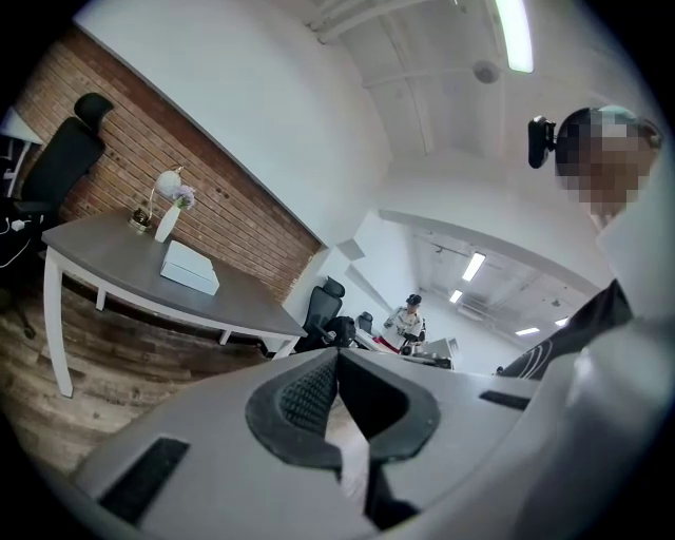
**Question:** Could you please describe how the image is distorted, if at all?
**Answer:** Strong fisheye distortion, with dark corners

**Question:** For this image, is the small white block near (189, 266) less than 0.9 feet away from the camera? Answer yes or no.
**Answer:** no

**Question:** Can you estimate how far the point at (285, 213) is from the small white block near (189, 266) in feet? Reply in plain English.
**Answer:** The estimated distance from the point at (285, 213) to the small white block near (189, 266) is 3.3 feet.

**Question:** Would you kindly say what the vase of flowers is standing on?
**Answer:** The desk with white legs

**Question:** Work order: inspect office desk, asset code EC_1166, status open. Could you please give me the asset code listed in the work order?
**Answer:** EC_1166

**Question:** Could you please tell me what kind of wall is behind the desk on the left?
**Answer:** A brick wall

